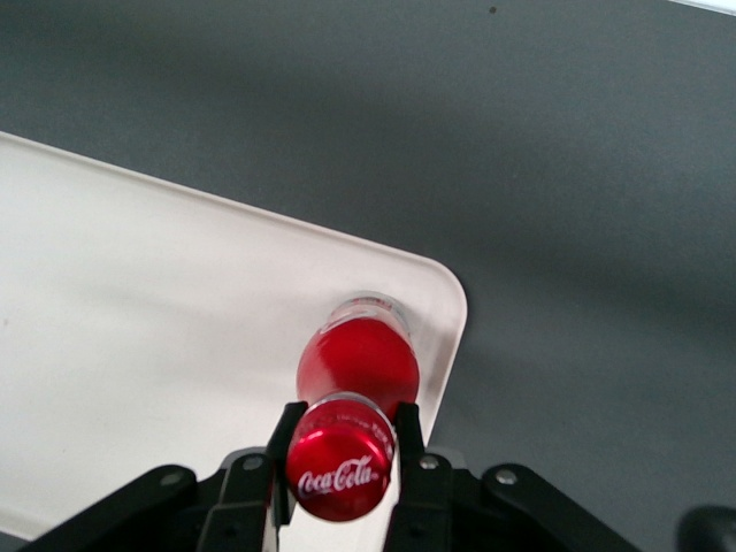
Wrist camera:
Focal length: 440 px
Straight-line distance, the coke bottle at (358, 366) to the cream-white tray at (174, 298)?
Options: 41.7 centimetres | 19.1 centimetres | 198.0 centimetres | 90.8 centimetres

19.1 centimetres

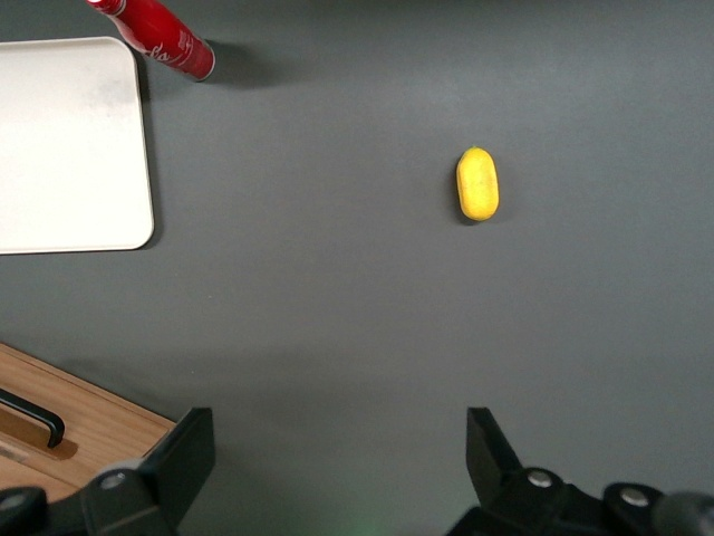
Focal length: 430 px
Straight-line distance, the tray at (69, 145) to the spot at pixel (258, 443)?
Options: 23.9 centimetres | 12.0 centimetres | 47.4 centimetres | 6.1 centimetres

47.4 centimetres

